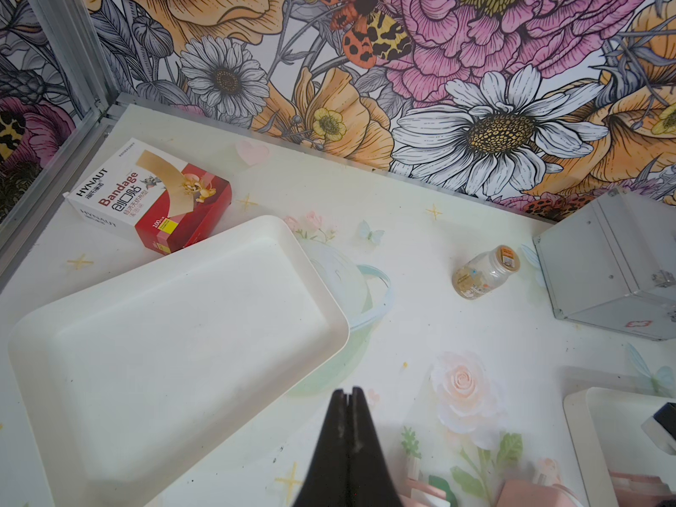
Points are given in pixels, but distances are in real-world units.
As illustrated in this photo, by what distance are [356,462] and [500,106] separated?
0.514m

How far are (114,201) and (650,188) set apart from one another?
893 mm

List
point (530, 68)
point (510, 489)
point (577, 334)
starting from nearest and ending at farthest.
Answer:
point (510, 489)
point (530, 68)
point (577, 334)

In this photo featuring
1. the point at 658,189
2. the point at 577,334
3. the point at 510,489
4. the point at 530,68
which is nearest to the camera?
the point at 510,489

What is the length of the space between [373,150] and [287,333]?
1.142ft

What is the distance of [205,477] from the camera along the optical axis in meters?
0.281

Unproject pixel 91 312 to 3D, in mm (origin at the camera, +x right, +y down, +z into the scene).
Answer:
(-256, 57, 310)

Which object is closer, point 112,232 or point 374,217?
point 112,232

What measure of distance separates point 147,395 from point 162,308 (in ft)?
0.274

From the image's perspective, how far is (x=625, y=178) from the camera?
0.515 metres

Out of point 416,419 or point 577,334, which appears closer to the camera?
point 416,419

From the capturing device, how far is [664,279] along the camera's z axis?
0.353 metres

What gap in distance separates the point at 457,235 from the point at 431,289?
0.429 ft

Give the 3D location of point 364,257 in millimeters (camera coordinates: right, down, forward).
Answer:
(41, 4, 439)

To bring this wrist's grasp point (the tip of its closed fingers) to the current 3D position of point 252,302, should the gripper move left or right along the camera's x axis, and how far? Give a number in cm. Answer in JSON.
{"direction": "left", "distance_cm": 11.0}

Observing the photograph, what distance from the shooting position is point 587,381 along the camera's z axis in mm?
447

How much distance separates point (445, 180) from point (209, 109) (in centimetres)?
45.7

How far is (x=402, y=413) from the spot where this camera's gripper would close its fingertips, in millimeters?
300

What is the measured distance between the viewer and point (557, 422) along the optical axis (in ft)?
1.317

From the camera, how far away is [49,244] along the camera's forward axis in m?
0.335

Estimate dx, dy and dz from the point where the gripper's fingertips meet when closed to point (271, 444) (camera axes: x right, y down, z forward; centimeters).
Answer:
(-7.3, 13.8, 20.8)

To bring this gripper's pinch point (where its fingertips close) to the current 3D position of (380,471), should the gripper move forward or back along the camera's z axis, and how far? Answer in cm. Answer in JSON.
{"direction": "back", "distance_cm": 3.2}

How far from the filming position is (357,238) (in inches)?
17.75

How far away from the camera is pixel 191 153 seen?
0.439m

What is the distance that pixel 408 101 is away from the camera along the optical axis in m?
0.441

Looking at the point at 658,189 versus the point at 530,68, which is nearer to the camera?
the point at 530,68

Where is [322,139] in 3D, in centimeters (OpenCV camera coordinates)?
(-2.8, -19.7, 51.9)
